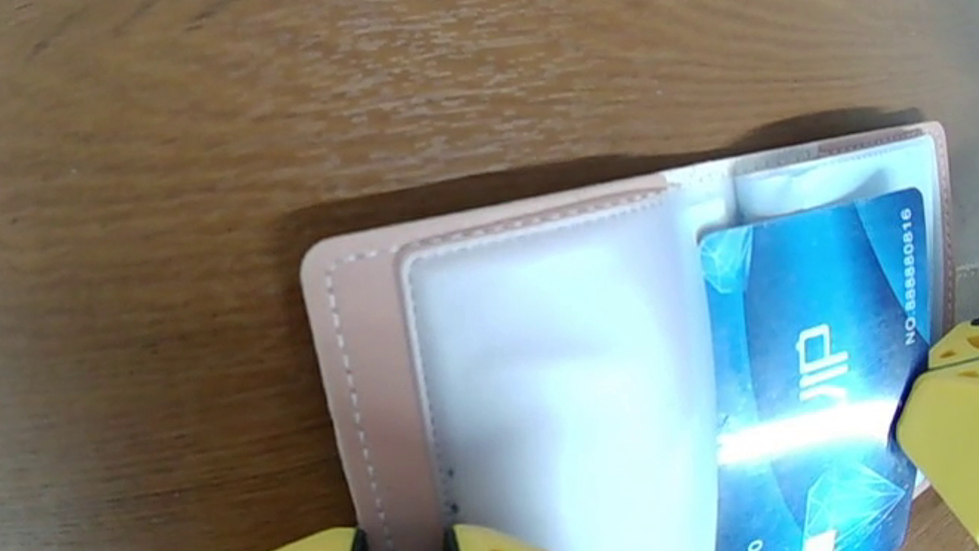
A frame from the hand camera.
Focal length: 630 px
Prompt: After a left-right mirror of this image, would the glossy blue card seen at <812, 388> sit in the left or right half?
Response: left

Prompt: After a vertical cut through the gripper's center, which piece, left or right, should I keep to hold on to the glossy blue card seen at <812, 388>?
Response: right

